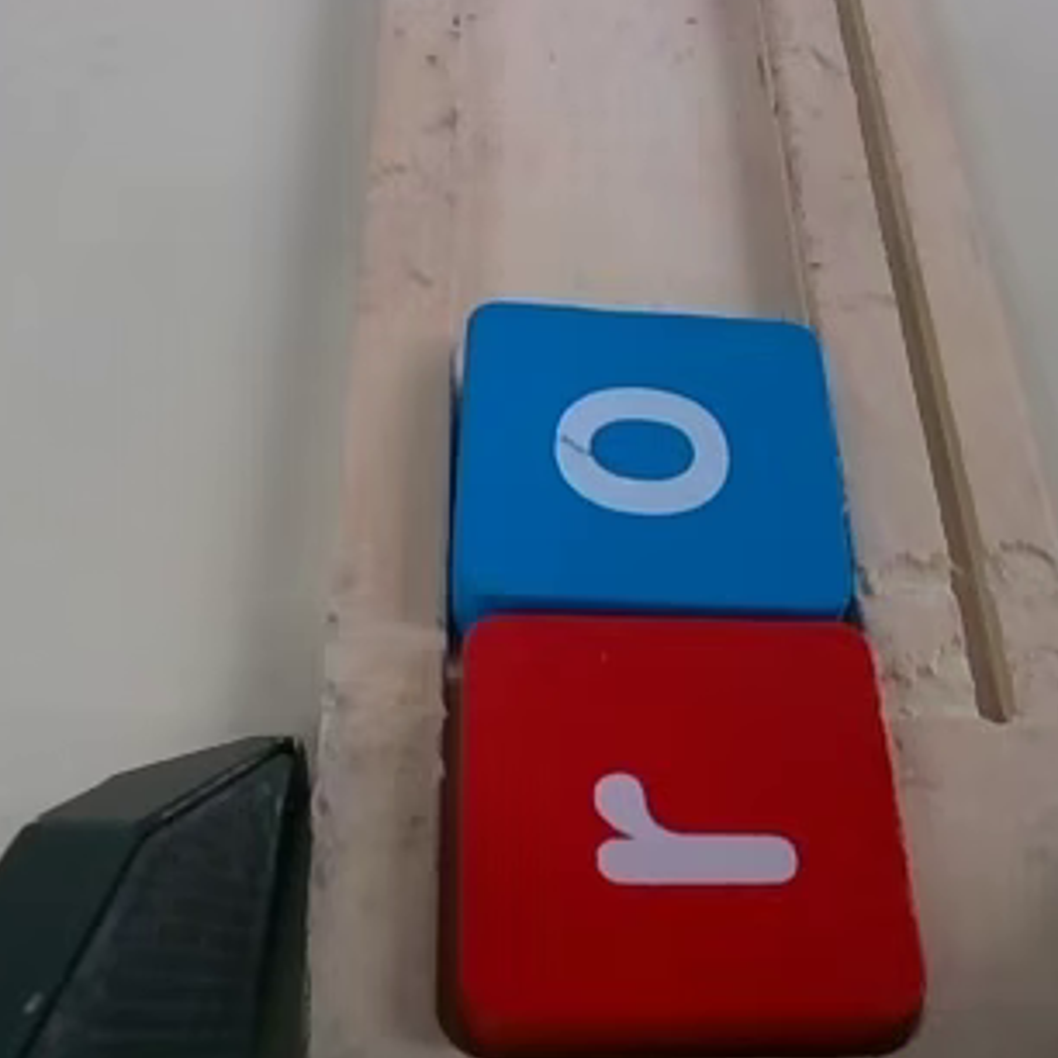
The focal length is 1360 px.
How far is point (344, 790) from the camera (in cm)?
9.3
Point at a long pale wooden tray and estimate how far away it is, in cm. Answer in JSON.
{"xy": [658, 91], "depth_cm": 14.3}
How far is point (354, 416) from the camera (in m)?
0.110
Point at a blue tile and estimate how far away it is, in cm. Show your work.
Pixel: (644, 454)
Opposite edges: (458, 467), (838, 456)
Span in the image = sqrt((838 - 458)^2 + (467 - 456)^2) = 380 px
Real span ≈ 2.9 cm
Distance = focal length * real span / span in the image = 1360 * 2.9 / 380 = 10.4 cm
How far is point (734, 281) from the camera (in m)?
0.132
